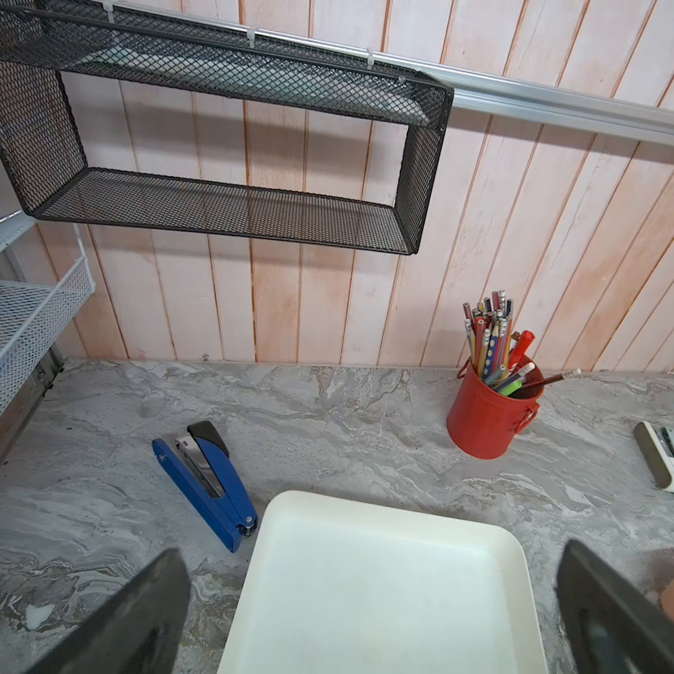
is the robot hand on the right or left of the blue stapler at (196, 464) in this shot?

right

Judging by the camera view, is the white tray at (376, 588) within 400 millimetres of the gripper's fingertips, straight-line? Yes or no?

yes

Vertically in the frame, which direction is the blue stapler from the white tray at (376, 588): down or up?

up

